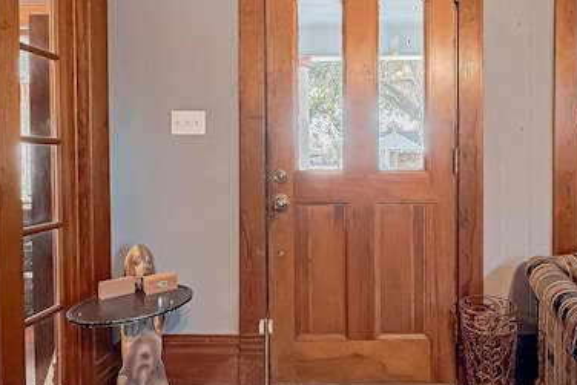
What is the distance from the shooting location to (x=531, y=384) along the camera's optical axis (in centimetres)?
183

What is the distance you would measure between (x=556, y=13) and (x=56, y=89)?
7.08ft

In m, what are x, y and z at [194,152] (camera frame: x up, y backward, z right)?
(0.19, -2.03, -0.43)

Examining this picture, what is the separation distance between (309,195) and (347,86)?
54 cm

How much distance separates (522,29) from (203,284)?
1.93m

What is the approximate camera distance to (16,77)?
149cm

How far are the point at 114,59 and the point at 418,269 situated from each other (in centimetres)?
168

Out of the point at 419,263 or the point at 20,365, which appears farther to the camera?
the point at 419,263

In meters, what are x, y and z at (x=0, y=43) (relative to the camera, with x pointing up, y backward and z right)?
(0.48, -1.44, -0.89)

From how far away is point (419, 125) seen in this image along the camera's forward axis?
6.16 ft

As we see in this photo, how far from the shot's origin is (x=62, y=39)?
1.74 meters

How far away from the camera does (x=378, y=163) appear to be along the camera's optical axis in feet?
6.24

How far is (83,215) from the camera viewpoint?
1.84m

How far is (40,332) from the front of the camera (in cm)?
174

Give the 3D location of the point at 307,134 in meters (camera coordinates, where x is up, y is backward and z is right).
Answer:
(0.28, -1.96, 0.10)

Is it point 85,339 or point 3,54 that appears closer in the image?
point 3,54

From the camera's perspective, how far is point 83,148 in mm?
1814

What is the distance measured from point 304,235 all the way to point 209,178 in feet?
1.72

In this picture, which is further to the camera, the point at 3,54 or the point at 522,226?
the point at 522,226

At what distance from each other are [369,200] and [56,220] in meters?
1.28

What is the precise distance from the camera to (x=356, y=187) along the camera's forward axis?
1.92 meters
